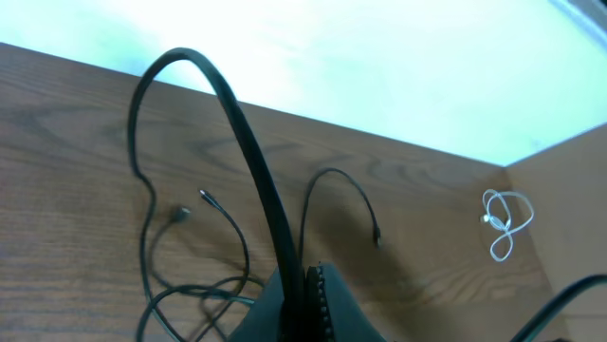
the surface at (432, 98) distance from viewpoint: 22.7 inches
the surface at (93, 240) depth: 13.5 inches
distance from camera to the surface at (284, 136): 21.4 inches
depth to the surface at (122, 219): 14.4 inches
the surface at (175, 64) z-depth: 17.4 inches
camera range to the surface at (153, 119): 17.2 inches
